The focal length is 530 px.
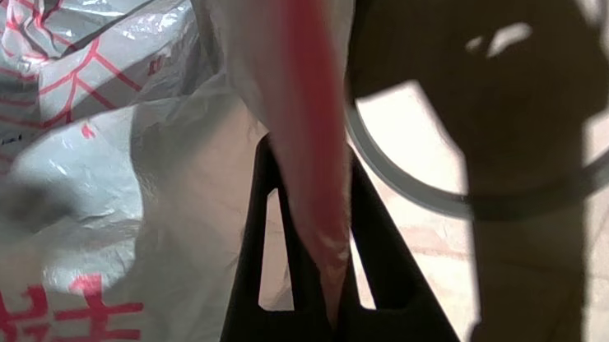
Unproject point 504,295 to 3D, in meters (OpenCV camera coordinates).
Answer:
(0.184, 0.115, 0.507)

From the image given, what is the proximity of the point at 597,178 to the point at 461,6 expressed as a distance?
0.601 feet

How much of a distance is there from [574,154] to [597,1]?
119 millimetres

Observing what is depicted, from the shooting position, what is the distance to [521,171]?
17.78 inches

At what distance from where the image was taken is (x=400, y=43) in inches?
16.20

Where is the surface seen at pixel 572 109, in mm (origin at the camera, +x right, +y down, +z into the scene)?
(207, -48, 427)

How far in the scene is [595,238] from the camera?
0.473m

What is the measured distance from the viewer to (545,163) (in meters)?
0.447

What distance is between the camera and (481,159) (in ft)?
1.474

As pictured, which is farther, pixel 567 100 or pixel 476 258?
pixel 476 258

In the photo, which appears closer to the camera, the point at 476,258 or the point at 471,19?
the point at 471,19

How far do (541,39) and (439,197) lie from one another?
0.148 meters

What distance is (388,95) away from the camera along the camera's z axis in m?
0.430

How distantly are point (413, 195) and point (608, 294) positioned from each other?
203 millimetres

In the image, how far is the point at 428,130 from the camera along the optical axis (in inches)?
17.38

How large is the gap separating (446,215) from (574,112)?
130mm

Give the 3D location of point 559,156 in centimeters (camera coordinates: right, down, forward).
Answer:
(20.5, -1.2, 44.5)

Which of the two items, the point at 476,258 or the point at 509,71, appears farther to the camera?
the point at 476,258

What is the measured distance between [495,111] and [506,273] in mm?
158

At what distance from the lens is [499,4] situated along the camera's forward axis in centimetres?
39.7

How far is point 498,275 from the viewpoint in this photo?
498 mm
